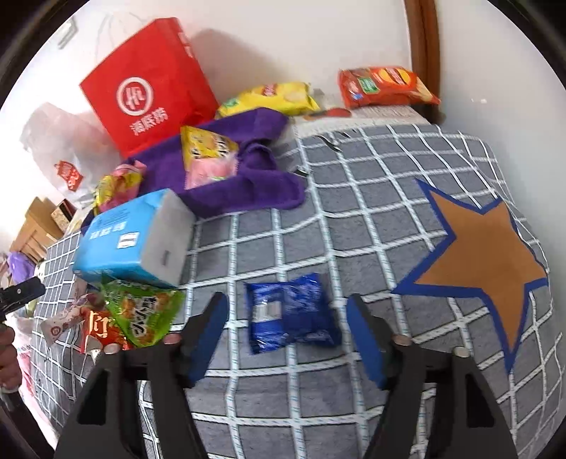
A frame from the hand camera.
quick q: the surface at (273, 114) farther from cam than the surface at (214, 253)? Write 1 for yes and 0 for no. 1
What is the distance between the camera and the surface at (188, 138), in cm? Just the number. 25.5
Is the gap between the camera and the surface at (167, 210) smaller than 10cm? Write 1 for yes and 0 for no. 0
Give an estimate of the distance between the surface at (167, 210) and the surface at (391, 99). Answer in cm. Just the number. 40.6
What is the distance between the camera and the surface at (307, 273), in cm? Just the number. 16.3
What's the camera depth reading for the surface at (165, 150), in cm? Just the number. 35.7
